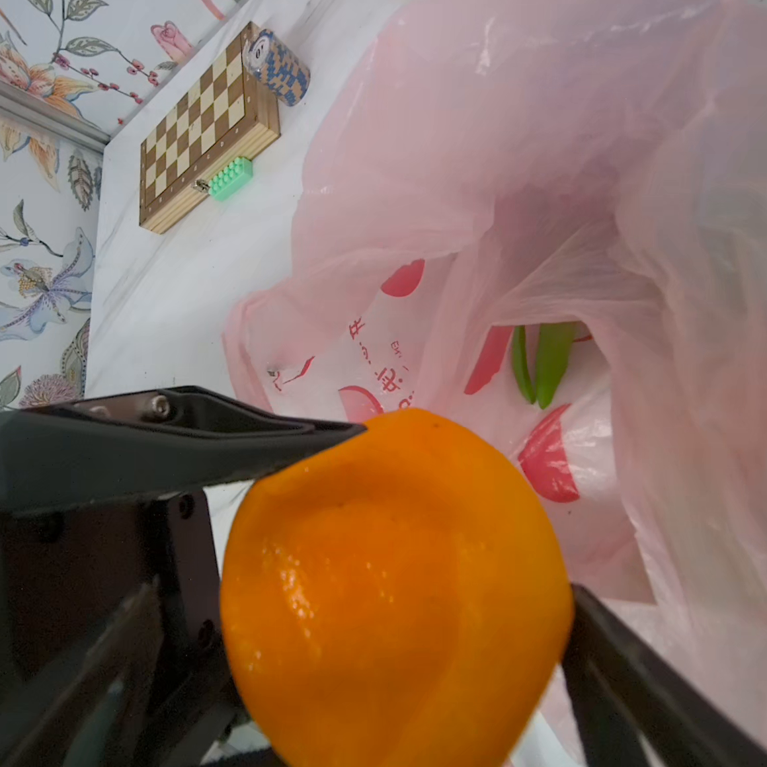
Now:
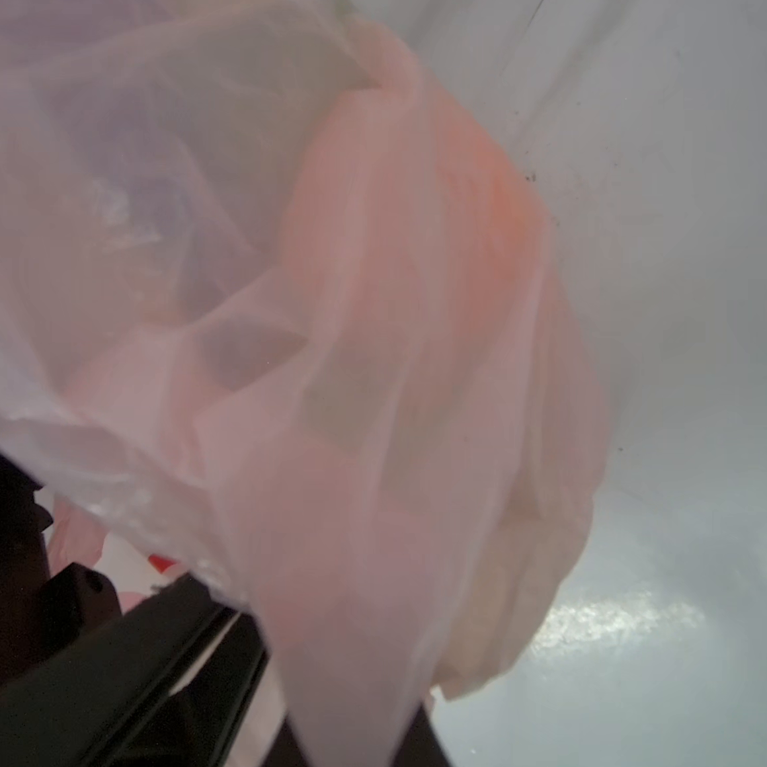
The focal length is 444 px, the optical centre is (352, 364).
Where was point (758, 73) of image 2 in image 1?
out of view
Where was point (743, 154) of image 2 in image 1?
out of view
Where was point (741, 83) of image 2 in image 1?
out of view
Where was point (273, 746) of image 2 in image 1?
on the gripper
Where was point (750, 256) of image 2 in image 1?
out of view
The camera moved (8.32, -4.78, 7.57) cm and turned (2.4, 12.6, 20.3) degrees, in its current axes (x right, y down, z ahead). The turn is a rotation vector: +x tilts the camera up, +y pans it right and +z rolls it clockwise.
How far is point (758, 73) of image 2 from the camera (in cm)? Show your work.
Same point in image 1: out of view, so can't triangulate
Depth: about 12.9 cm
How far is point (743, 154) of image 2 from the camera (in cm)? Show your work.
Same point in image 1: out of view, so can't triangulate
Depth: about 13.1 cm
